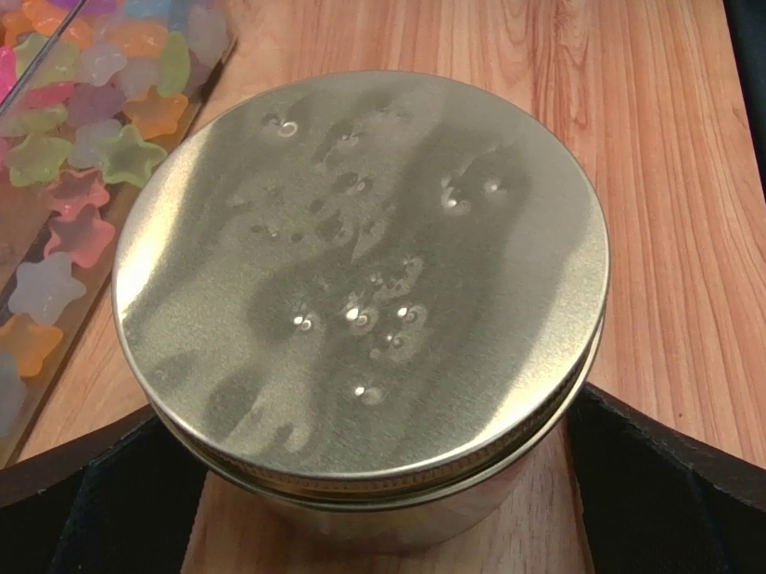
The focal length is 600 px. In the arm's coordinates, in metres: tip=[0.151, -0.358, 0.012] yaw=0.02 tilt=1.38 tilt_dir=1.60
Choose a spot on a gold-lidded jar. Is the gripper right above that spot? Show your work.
Gold-lidded jar: at (364, 254)
Going straight down, the gripper lands at: (388, 398)
Error right in the image ≈ 0.003 m
Error up in the image ≈ -0.002 m
Image right, in the arm's axes = (cos(yaw), sin(yaw)) = (cos(0.02), sin(0.02)) = (1.000, 0.020)
Image up, in the arm's axes = (-sin(yaw), cos(yaw)) = (-0.020, 1.000)
Move = error right × image right + error up × image up = 0.003 × (1.000, 0.020) + (-0.002) × (-0.020, 1.000) = (0.003, -0.002) m
Target = tip + move = (0.151, -0.358) + (0.003, -0.002) = (0.154, -0.360) m
Length of the move = √(0.003² + (-0.002)²) = 0.004 m
Lined up (within 0.02 m)? 0.004 < 0.02, so yes
